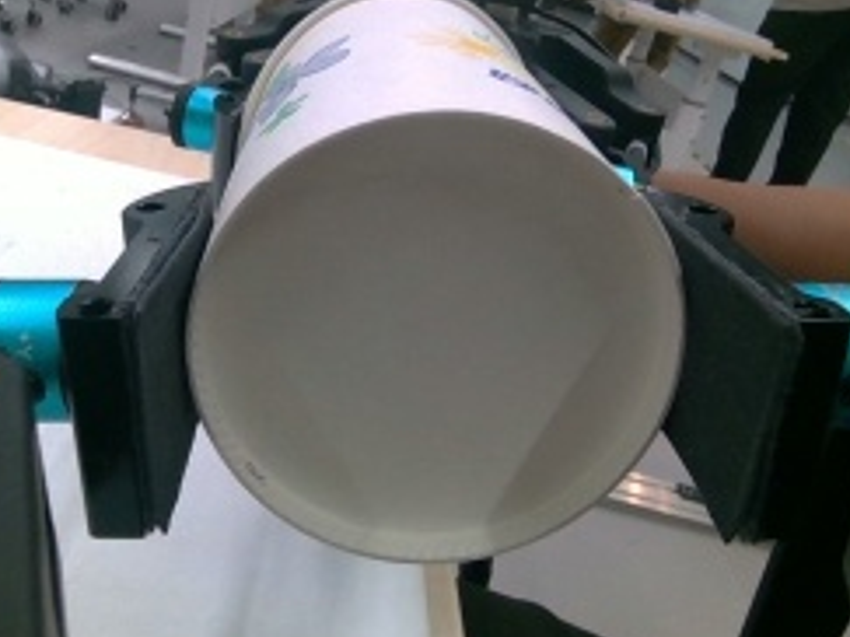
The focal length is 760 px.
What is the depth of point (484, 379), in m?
0.086
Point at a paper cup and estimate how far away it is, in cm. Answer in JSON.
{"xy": [438, 313], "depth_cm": 8.4}
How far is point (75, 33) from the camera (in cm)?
303.0
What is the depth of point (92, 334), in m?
0.074
